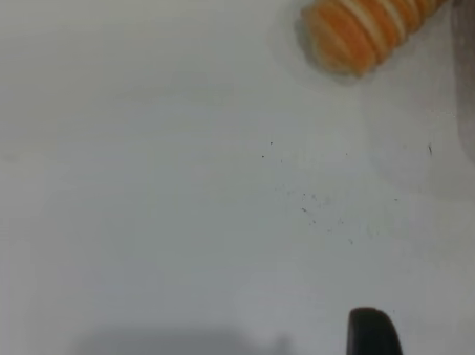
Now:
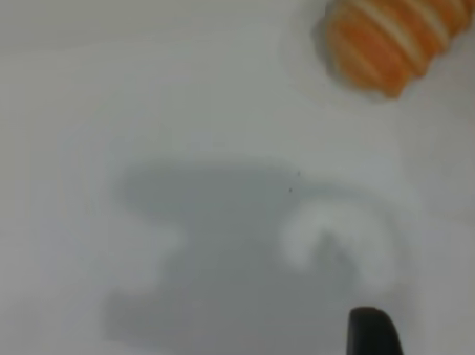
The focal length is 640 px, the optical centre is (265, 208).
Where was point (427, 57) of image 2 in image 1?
[387, 43]
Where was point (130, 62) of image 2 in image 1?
[143, 32]
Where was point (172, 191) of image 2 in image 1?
[168, 138]
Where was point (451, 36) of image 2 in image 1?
[406, 29]
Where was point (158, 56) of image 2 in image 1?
[167, 29]
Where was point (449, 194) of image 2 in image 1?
[402, 163]
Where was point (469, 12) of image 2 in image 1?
[421, 13]
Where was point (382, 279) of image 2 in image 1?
[343, 228]
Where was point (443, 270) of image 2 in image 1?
[395, 226]
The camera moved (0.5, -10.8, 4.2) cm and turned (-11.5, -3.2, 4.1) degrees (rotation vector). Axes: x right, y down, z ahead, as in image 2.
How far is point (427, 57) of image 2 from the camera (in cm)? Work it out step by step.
Same point in image 1: (387, 43)
Lens distortion: small
Corrected for the turn = (387, 43) rotated by (11.5, 3.2, -4.1) degrees = (418, -117)
Parallax in y = -117 - 57 = -174 px
Pixels from centre = -117 - 208 = -325 px
Depth = (focal length × move down - pixels from centre × move ahead) / parallax = (640 × (-10.8) - (-325) × 4.2) / (-174) = (-6912 - (-1365)) / (-174) = -5547 / (-174) = 31.9 cm
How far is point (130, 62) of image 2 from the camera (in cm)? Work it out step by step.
Same point in image 1: (143, 32)
Lens distortion: small
Corrected for the turn = (143, 32) rotated by (11.5, 3.2, -4.1) degrees = (154, -105)
Parallax in y = -105 - 62 = -167 px
Pixels from centre = -105 - 208 = -313 px
Depth = (focal length × move down - pixels from centre × move ahead) / parallax = (640 × (-10.8) - (-313) × 4.2) / (-167) = (-6912 - (-1314.6)) / (-167) = -5597.4 / (-167) = 33.5 cm
